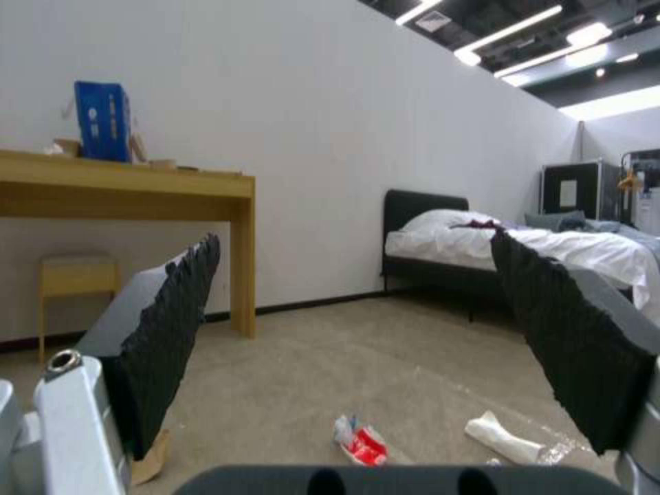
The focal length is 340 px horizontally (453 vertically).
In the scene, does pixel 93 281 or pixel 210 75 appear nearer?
pixel 93 281

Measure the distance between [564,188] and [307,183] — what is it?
4360 millimetres

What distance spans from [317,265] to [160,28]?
1758mm

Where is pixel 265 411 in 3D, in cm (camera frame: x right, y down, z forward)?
(-27.3, 50.1, 135.7)

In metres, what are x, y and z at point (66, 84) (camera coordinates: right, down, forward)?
(-1.539, -0.705, 1.920)

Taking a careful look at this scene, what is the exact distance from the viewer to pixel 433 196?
377.8cm

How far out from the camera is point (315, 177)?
2933 millimetres

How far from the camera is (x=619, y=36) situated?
6.674 metres

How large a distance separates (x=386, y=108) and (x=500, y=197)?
2.290 meters

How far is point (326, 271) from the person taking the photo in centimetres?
304.1

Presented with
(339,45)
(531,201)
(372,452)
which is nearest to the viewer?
(372,452)

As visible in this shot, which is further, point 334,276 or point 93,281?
point 334,276

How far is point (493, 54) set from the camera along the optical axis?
7.552m

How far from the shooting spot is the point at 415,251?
3.117 metres

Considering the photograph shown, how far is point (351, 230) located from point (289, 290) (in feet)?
2.497

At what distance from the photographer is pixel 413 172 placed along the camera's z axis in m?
3.647

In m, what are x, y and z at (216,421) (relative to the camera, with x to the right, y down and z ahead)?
(-0.442, 0.499, 1.275)

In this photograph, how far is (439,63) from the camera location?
383.0 cm

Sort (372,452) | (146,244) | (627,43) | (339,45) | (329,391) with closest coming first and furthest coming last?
(372,452) → (329,391) → (146,244) → (339,45) → (627,43)

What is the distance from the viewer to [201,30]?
7.686ft

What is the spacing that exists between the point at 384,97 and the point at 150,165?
7.494 feet

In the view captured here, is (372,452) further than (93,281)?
No

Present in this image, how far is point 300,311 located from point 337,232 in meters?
0.657
